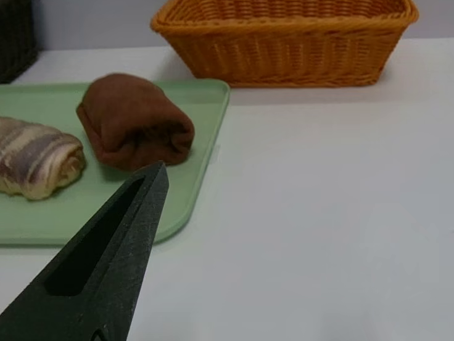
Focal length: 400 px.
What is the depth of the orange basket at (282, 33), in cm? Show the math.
Real size ≈ 25.6 cm
Opposite edges: (160, 34), (403, 31)
Apparent size = √((403 − 160)² + (34 − 31)²) = 243 px
Depth = focal length × real size ÷ apparent size = 400 × 25.6 ÷ 243 = 42.1 cm
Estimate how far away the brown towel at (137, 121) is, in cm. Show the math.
Real size ≈ 8.1 cm
Opposite edges: (90, 143), (174, 105)
Apparent size = √((174 − 90)² + (143 − 105)²) = 92 px
Depth = focal length × real size ÷ apparent size = 400 × 8.1 ÷ 92 = 35.2 cm
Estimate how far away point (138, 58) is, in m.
0.598
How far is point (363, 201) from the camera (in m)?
0.324
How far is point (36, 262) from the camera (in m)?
0.286
